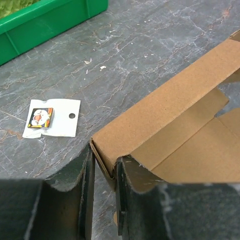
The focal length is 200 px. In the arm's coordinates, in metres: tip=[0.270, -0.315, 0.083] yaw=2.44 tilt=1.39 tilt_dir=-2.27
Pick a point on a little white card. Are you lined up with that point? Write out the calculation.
Little white card: pixel (52, 118)
Spot straight below the gripper: (105, 146)
Offset right in the image ~ -0.064 m
Offset up in the image ~ 0.061 m
Image right, in the arm's axes = (cos(yaw), sin(yaw)) = (cos(2.44), sin(2.44)) = (-0.764, 0.645)
Image up, in the arm's axes = (-sin(yaw), cos(yaw)) = (-0.645, -0.764)
Move = offset right * image right + offset up * image up = -0.064 * (-0.764, 0.645) + 0.061 * (-0.645, -0.764) = (0.010, -0.088) m
Target = tip + move = (0.270, -0.315) + (0.010, -0.088) = (0.280, -0.403) m
Distance to move = sqrt(0.010**2 + (-0.088)**2) = 0.089 m
Lined up (within 0.02 m)? 0.089 >= 0.02, so no
